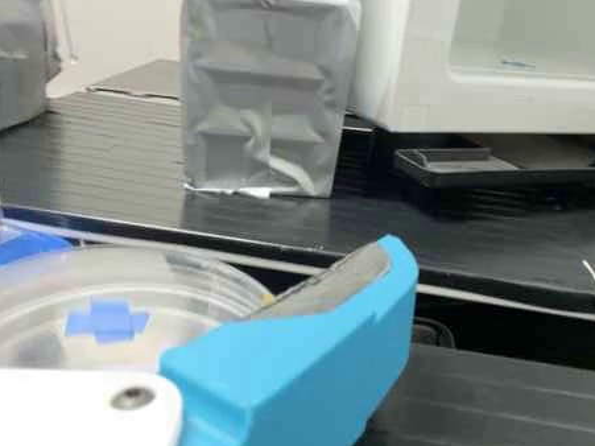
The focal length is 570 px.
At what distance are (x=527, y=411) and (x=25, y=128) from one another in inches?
15.10

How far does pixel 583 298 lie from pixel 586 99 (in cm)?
18.5

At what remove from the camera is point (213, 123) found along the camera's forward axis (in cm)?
32.2

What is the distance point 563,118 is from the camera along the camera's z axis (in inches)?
15.07

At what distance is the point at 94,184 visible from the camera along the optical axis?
336 mm

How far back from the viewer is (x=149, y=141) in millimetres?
417

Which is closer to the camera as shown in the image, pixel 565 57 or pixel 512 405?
pixel 512 405

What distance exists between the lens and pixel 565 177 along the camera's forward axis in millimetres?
346

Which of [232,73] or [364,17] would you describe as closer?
[232,73]

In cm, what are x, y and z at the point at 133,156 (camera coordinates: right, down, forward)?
(-10.9, -4.5, 38.7)

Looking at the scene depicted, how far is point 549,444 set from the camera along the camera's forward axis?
163 millimetres

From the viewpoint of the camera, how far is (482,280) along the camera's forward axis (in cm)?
26.6

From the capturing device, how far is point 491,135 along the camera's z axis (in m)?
0.39

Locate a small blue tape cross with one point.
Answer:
[106, 322]

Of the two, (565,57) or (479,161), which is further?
(565,57)

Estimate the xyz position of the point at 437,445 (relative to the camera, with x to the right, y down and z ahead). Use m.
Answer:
(0.038, 0.060, 0.160)

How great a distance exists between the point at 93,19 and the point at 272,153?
0.97 meters

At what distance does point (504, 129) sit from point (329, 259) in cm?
16.7
